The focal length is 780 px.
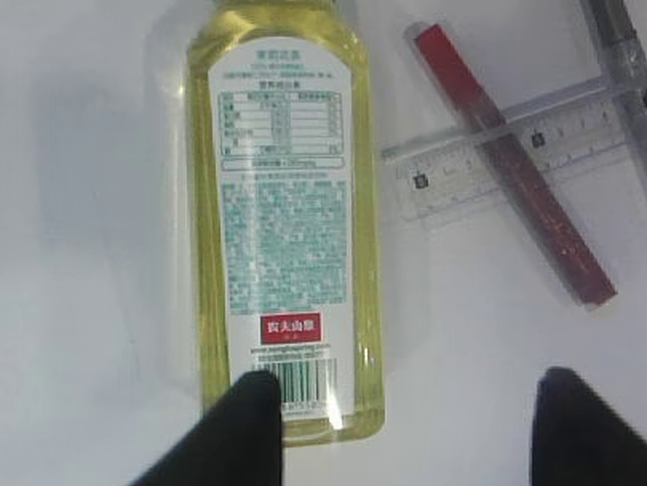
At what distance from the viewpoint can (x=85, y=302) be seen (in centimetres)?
30.0

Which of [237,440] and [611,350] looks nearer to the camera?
[237,440]

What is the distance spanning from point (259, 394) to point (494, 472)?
230mm

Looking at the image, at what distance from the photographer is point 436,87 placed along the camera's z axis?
0.310 meters

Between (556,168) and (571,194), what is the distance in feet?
0.047

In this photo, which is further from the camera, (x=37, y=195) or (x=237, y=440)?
(x=37, y=195)

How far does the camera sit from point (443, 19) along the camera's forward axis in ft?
1.022

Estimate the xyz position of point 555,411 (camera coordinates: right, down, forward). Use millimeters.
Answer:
(31, 22, 104)

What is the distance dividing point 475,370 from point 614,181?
0.098 m

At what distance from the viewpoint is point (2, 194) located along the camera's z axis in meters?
0.297

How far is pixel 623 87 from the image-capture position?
0.308 m

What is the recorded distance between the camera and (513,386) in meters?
0.315

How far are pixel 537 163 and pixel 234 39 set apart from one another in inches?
5.12

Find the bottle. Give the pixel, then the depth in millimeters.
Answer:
(280, 165), 243 millimeters

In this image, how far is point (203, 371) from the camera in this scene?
256mm

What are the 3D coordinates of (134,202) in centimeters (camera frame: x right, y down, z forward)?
(-7.0, -1.5, 30.1)

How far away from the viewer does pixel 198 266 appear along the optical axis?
0.255 meters
